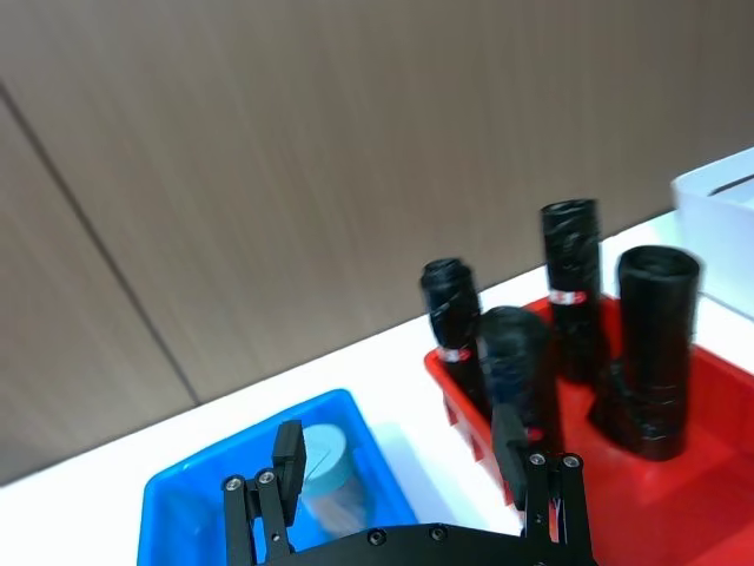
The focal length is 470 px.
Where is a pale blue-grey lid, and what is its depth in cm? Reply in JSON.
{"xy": [328, 471], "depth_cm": 31.0}
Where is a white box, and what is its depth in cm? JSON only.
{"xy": [728, 212], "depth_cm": 41.4}
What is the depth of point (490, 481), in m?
0.37
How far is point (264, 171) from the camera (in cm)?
47.0
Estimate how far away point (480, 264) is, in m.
0.59
